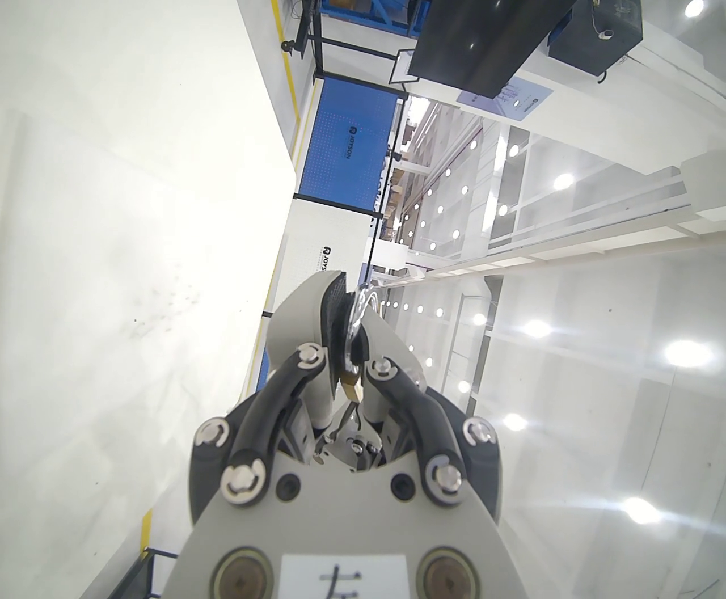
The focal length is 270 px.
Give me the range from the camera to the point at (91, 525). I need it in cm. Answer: Approximately 22.4cm
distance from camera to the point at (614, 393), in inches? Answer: Approximately 195.7in
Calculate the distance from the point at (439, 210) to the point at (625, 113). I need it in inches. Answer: Approximately 291.0in
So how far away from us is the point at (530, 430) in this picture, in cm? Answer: Approximately 638.0cm
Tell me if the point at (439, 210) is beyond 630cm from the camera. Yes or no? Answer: Yes
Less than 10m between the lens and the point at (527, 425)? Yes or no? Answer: Yes
